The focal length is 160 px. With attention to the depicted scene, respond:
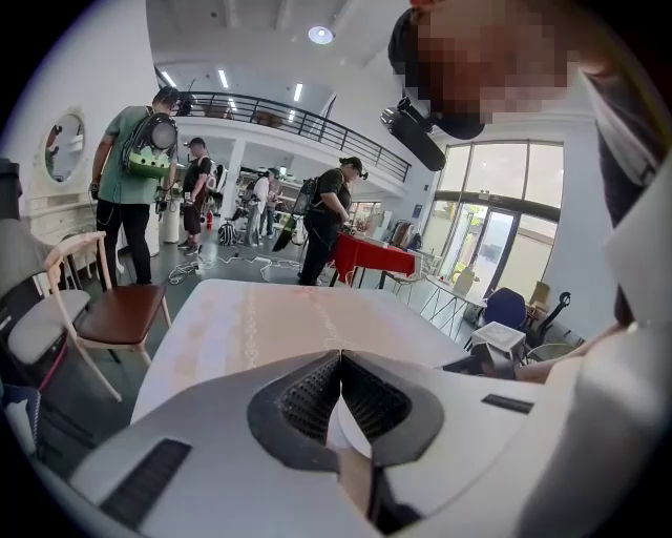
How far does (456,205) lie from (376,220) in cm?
278.6

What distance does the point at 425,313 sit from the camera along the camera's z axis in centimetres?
208.9

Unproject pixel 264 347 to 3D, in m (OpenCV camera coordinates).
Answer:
(-0.122, 0.124, 0.235)

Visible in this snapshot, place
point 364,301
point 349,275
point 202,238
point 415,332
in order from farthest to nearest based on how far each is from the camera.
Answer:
point 202,238
point 349,275
point 364,301
point 415,332

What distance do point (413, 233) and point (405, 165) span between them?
2582 millimetres

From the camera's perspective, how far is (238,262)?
203.6 centimetres

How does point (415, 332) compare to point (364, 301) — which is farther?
point (364, 301)

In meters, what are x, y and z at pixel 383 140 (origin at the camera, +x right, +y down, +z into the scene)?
(1.504, -4.322, 4.235)

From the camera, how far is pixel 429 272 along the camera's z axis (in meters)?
4.21

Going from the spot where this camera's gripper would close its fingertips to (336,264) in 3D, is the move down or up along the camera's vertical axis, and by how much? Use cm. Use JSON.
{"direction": "up", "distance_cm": 12.4}

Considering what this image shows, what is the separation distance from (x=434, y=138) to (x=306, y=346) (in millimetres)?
6718

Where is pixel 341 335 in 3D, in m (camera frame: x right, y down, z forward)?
(0.008, 0.132, 0.316)

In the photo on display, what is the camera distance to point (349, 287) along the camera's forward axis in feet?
4.32

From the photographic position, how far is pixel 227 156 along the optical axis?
13.481 ft

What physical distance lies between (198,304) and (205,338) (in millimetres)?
103

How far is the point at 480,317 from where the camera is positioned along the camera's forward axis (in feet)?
6.98

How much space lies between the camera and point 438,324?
188.9 cm

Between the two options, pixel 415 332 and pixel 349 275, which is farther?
pixel 349 275

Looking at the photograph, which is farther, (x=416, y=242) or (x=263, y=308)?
(x=416, y=242)

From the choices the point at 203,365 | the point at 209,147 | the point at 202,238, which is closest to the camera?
the point at 203,365

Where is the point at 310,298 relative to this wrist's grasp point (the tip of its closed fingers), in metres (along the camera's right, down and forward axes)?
(-0.082, 0.019, 0.309)

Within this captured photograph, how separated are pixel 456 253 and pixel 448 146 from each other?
11.451 feet

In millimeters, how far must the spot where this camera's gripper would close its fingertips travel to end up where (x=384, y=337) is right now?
271

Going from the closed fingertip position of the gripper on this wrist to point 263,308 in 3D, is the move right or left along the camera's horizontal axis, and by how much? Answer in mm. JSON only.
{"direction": "left", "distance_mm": 172}

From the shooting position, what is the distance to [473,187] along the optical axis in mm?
3200

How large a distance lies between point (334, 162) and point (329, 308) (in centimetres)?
462.3

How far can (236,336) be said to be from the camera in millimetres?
235
